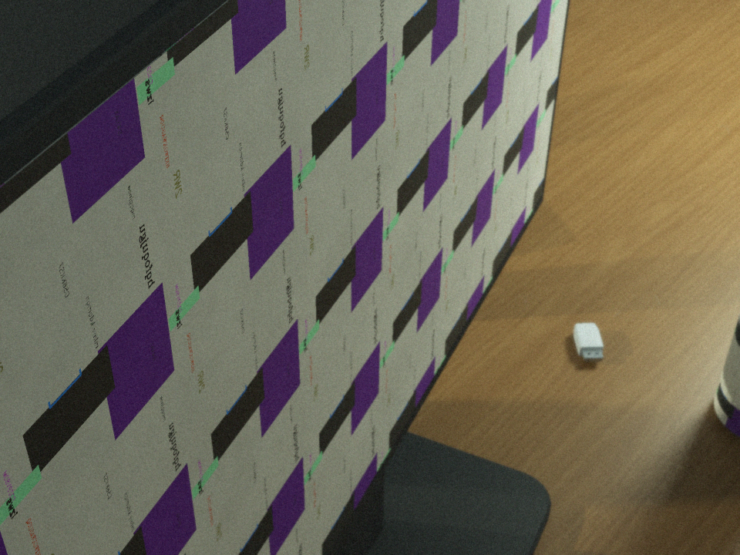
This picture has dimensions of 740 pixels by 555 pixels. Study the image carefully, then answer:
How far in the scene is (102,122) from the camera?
29.1cm

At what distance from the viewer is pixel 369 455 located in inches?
23.86

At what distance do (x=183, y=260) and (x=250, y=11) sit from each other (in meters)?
0.078

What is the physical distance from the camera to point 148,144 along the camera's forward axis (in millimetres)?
314

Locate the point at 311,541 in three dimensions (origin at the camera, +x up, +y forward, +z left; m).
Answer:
(-0.127, 0.554, 0.028)

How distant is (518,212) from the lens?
2.531 ft

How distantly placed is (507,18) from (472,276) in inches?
6.50

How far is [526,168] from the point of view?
2.484 feet

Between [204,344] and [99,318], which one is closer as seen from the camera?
[99,318]

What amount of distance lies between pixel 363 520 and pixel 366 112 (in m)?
0.296

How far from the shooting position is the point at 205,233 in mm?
360

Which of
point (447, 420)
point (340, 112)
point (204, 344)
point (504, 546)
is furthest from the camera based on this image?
point (447, 420)

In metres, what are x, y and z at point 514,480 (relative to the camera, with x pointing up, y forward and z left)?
(-0.132, 0.748, -0.094)

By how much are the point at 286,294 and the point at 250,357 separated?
0.030 meters

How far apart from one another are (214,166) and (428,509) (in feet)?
1.397

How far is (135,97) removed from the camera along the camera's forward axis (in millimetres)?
302

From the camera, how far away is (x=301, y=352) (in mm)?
469

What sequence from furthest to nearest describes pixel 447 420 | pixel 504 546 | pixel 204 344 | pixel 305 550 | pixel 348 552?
pixel 447 420, pixel 504 546, pixel 348 552, pixel 305 550, pixel 204 344

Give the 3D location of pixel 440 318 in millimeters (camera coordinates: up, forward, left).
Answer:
(-24, 661, -41)

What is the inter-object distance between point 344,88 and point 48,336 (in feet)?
0.577

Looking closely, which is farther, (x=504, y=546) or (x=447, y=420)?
(x=447, y=420)

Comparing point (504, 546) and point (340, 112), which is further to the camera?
point (504, 546)

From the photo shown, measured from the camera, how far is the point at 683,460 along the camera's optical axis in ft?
2.546
